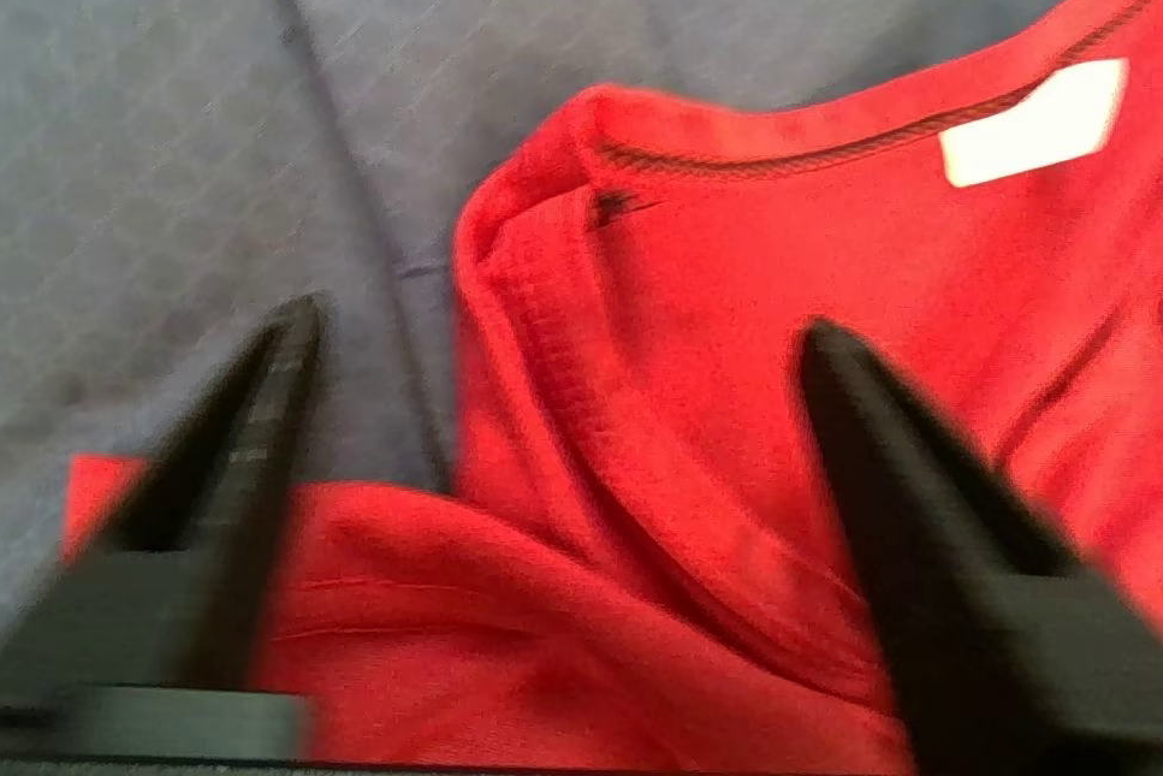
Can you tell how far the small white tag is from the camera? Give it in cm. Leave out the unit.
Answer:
14.2
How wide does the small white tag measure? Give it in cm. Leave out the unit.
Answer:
1.3
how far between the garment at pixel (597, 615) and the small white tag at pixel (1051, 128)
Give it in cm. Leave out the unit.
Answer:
12.1
